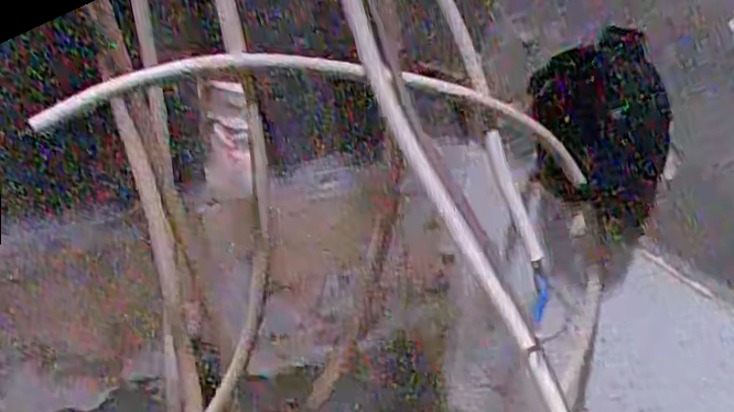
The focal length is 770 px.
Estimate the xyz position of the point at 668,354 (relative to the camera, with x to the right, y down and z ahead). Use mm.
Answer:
(190, 93, 484)

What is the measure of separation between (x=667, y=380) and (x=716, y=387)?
0.120 ft

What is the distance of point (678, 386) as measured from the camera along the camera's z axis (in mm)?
482

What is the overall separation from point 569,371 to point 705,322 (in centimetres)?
12.3

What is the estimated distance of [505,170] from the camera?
515 millimetres

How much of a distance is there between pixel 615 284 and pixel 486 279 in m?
0.169

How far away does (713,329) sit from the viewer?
450 mm

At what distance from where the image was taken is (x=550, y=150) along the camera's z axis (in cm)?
47.8

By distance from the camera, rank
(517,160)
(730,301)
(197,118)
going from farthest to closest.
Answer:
(517,160) > (730,301) > (197,118)

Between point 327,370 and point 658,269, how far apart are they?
29.4 cm

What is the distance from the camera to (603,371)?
530 mm

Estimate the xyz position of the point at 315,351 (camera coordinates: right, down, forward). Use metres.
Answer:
(-0.042, 0.120, 0.629)

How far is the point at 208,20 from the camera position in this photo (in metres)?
0.361

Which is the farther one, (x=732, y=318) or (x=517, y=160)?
(x=517, y=160)

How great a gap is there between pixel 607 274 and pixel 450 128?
149mm

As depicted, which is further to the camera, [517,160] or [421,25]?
[517,160]

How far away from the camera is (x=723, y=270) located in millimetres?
434

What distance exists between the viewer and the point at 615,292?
51.3cm

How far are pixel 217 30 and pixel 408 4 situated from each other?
9.1 centimetres

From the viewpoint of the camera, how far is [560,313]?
1.807 feet

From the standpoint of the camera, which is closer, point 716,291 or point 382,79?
point 382,79

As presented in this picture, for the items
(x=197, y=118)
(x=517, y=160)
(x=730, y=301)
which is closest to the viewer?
(x=197, y=118)

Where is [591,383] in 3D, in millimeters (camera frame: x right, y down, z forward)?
(157, 125, 538)
